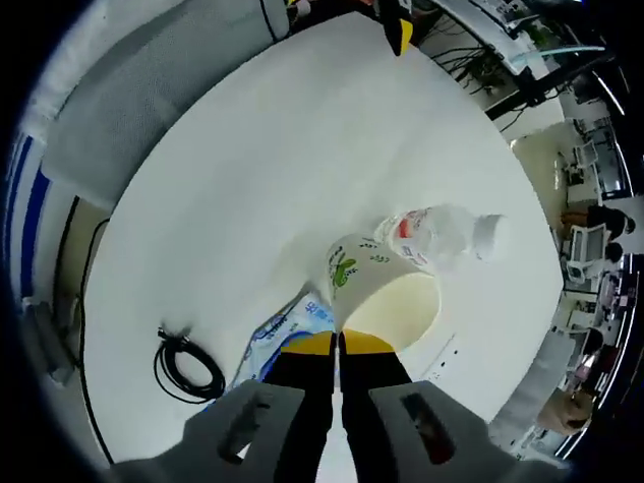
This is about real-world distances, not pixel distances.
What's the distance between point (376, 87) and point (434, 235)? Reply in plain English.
The straight-line distance between point (376, 87) and point (434, 235) is 10.8 inches.
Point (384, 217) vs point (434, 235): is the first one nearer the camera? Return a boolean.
False
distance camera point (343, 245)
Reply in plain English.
The distance from the camera to point (343, 245) is 6.4 inches.
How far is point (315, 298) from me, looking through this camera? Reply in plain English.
Point (315, 298) has a depth from the camera of 9.5 inches.
